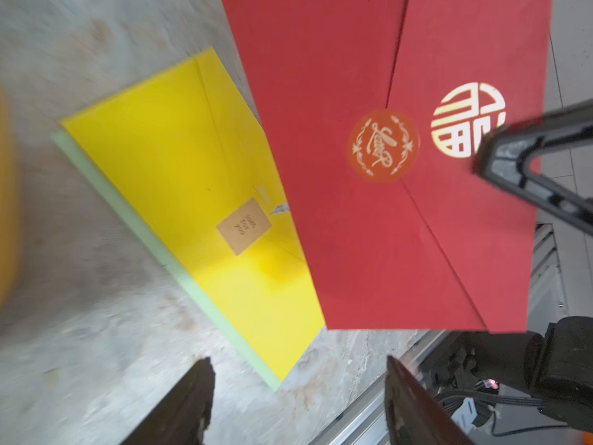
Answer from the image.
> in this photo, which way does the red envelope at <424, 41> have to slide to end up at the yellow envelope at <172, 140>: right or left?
Left
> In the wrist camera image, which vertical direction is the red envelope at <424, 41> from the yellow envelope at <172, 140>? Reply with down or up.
Up
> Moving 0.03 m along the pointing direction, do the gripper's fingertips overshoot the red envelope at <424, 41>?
No
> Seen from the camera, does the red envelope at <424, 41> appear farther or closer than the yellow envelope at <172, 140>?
Closer
